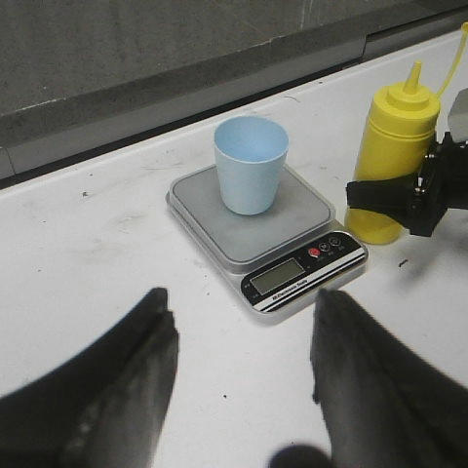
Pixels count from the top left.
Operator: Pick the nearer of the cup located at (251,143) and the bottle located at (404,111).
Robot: The bottle
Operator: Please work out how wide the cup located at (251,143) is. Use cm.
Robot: About 6.3 cm
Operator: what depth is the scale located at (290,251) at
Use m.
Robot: About 0.489 m
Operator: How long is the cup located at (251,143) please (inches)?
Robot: About 3.9 in
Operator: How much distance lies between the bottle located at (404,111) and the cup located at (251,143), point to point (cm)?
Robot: About 15.6 cm
